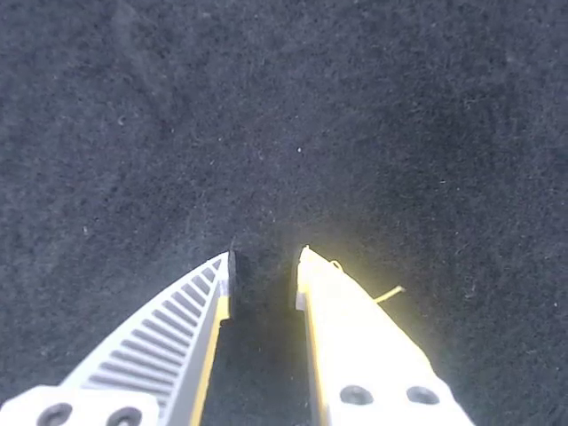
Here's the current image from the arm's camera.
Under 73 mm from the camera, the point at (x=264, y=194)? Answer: No.
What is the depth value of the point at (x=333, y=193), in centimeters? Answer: ~12.6 cm.
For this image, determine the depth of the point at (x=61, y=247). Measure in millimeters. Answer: ~115 mm.
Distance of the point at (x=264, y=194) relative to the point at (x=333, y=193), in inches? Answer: ~0.9 in.
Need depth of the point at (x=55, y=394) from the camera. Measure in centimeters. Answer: ~6.7 cm.
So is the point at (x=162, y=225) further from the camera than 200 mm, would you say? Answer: No.
